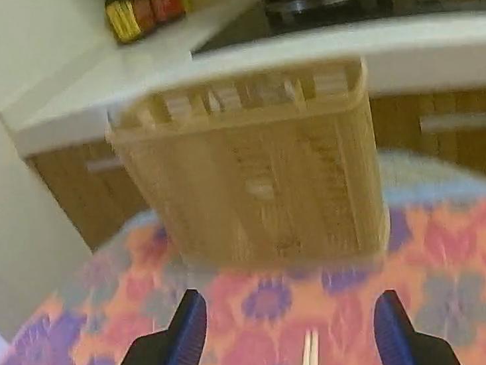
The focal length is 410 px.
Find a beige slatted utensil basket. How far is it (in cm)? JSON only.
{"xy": [256, 169], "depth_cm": 26.6}
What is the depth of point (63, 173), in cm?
61.2
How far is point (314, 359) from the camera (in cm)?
26.1
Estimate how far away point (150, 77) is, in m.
0.503
